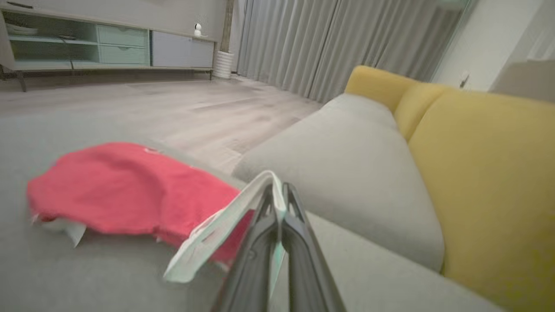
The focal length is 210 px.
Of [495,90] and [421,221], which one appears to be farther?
[495,90]

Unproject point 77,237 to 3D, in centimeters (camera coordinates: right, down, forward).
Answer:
(-21.6, 6.9, 22.3)

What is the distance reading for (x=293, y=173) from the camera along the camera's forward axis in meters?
0.546

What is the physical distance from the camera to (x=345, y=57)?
3.108 m

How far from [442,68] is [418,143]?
2107 mm

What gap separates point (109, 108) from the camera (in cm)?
142.0

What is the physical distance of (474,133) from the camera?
2.049ft

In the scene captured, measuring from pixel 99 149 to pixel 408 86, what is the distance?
2.639 meters

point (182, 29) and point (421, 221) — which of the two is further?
point (182, 29)

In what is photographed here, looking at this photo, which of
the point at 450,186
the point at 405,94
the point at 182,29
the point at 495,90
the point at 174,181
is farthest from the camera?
the point at 182,29

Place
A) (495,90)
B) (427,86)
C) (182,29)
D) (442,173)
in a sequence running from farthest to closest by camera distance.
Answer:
(182,29) → (427,86) → (495,90) → (442,173)

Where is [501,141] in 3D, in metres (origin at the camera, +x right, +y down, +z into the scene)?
(0.539, -0.076, 0.493)

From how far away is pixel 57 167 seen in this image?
266 millimetres

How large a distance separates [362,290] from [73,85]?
2350 millimetres

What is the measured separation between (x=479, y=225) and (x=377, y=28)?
10.765ft

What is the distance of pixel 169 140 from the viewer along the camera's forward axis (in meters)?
1.237

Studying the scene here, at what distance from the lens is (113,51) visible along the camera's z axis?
171.2cm

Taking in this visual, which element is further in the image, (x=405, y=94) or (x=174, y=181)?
(x=405, y=94)

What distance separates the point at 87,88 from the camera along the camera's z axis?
1.622 m

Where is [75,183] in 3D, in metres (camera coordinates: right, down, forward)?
(-0.239, 0.013, 0.245)

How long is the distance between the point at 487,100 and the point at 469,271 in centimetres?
61.7

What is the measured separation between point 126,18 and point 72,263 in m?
2.591

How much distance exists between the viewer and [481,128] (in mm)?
602
